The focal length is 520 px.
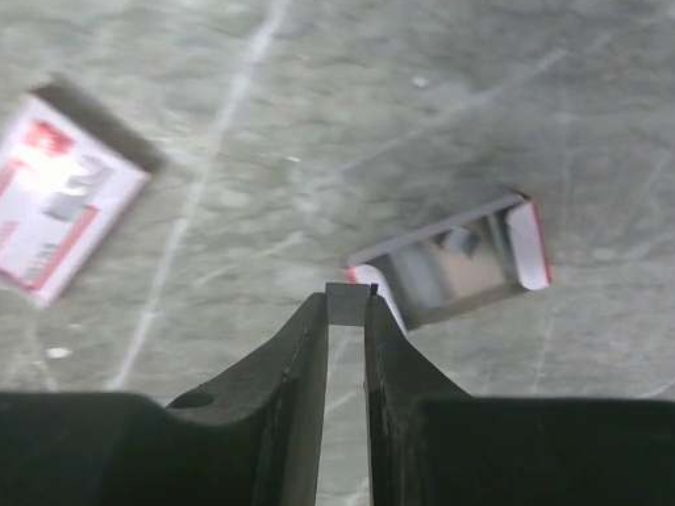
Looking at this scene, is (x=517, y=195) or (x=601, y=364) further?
(x=601, y=364)

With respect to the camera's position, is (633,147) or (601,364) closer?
(633,147)

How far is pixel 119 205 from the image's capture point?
0.546ft

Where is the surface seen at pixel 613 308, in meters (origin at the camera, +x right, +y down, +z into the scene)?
(0.115, 0.023, 0.210)

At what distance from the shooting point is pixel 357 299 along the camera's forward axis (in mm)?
147

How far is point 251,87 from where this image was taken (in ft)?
0.529

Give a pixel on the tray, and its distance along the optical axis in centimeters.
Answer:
(461, 259), 19.2 centimeters

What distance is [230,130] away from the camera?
0.168m

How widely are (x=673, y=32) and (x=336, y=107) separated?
0.110 meters

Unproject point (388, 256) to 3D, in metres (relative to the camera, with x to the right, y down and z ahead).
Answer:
(0.019, 0.001, 0.190)

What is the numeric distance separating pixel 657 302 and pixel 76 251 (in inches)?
8.82

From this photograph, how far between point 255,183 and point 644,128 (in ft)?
0.444

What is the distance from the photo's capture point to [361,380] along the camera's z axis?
223 mm

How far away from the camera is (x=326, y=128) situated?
0.168 meters

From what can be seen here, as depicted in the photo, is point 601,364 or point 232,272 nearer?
point 232,272

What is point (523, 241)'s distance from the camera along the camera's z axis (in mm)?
181

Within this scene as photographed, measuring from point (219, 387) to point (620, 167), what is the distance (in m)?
0.162

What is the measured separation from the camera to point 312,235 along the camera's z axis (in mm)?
188
